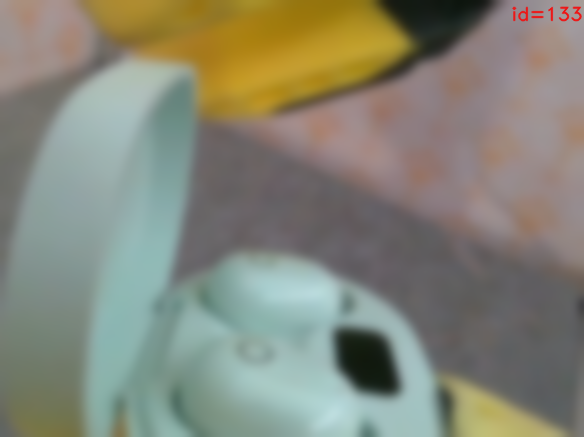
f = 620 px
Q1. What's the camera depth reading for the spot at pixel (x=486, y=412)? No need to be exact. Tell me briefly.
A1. Maybe 8 cm.

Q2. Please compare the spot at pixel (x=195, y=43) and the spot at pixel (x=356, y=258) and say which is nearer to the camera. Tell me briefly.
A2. The spot at pixel (x=195, y=43), by the look of it.

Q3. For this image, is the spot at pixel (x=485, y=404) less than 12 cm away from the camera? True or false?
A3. True.

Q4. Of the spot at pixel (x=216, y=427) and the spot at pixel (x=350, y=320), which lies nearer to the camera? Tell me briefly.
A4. Going with the spot at pixel (x=216, y=427).

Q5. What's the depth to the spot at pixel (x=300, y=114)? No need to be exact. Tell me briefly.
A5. Somewhere near 81 cm.

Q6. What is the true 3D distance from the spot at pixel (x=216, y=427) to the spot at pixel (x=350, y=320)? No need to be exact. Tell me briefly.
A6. About 3 cm apart.

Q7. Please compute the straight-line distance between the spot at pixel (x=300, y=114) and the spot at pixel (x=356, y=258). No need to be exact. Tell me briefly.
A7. About 25 cm, straight-line.

